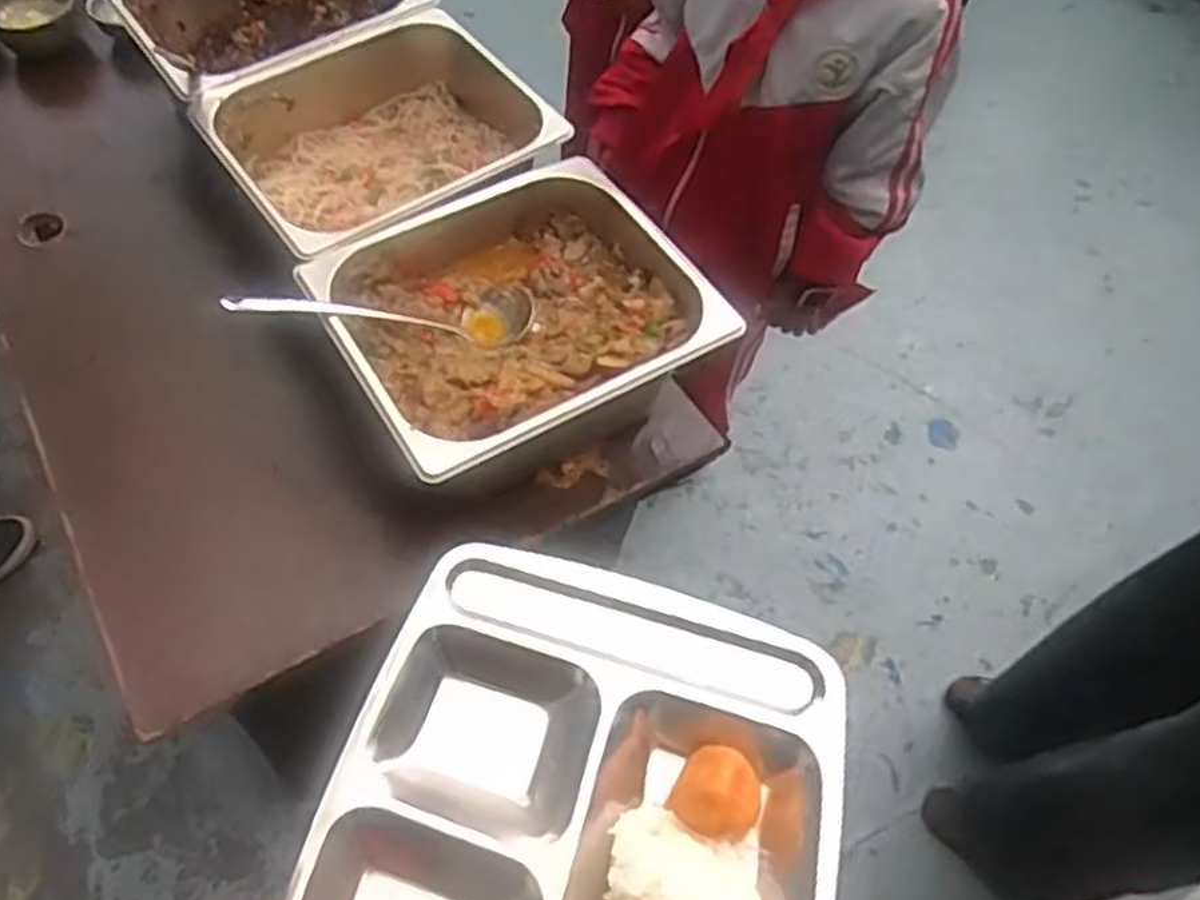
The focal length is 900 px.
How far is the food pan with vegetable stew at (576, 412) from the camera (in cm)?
86.3
